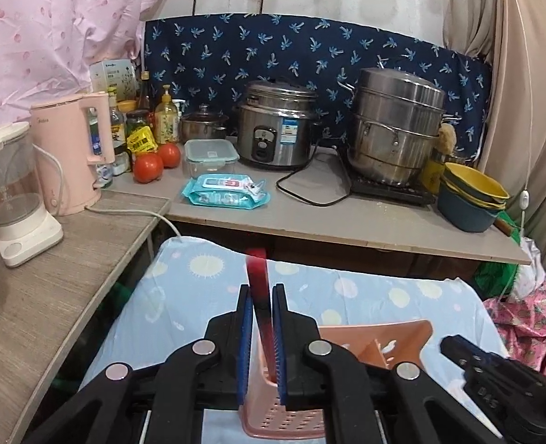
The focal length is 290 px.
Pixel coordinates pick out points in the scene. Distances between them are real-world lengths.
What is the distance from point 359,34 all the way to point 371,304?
36.84 inches

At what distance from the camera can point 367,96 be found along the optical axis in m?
0.71

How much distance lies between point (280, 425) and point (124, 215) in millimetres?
484

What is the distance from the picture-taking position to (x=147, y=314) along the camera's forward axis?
38.3 cm

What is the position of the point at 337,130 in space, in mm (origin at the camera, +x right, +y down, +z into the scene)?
(266, -374, 1108)

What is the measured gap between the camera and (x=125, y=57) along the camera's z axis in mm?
891

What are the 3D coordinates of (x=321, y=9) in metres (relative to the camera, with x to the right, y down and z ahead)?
(0.205, -0.857, 0.909)

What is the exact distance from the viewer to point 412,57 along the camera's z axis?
875 millimetres

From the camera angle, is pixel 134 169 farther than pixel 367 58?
No

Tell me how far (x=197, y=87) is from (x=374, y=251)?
2.992ft

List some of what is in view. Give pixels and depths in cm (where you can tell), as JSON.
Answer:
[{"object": "pink kettle", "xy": [71, 154], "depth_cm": 45.7}, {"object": "rice cooker", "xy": [275, 130], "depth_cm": 79.9}, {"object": "wipes pack", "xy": [224, 193], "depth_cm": 64.7}, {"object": "steel steamer pot", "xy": [395, 126], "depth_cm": 68.5}, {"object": "red chopstick", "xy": [256, 274]}, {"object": "blender jug", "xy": [6, 191]}]

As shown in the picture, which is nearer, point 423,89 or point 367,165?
point 423,89

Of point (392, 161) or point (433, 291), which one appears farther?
point (392, 161)

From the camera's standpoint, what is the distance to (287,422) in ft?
0.77

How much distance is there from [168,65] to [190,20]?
213mm

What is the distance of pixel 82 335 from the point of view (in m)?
0.33

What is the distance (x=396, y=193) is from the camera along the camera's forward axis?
777 mm

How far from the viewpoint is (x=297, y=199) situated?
28.98 inches
